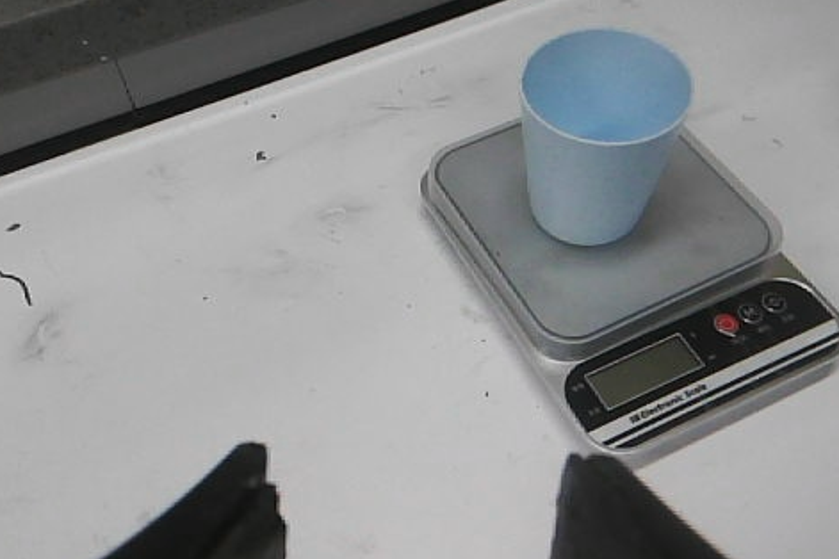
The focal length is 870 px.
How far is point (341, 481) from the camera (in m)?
0.41
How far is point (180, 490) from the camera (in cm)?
41.1
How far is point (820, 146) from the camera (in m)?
0.53
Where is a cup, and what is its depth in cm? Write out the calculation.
Position in the image: (606, 95)
Opposite edges: (605, 29), (605, 243)
Apparent size = 243 - 29 = 214 px
Real size ≈ 10.0 cm
Depth = focal length × real size / apparent size = 870 × 10.0 / 214 = 40.7 cm
